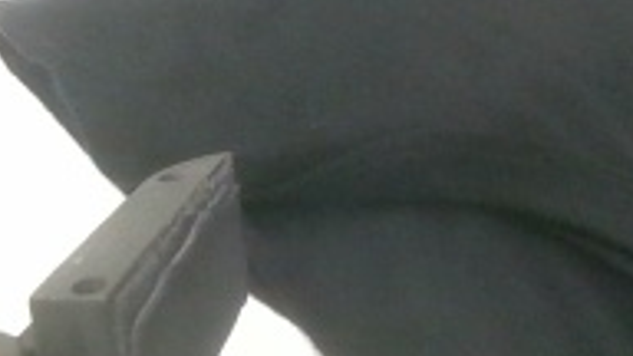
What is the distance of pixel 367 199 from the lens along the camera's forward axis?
166mm

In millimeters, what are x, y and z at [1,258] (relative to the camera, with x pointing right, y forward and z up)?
(-65, 160, -17)

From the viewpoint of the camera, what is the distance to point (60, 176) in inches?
6.64

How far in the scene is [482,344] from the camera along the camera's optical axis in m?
0.14

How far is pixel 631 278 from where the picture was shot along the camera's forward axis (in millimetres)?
157

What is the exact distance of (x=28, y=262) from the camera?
0.16 meters

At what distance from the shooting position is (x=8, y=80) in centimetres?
18.0

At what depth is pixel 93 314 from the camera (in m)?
0.07

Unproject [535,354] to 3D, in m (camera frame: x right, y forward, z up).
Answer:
(0.046, 0.144, -0.037)

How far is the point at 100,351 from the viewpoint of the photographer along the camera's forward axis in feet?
0.23

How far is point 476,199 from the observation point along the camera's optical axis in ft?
0.54

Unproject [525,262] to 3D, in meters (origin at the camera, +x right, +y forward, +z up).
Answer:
(0.048, 0.159, -0.019)
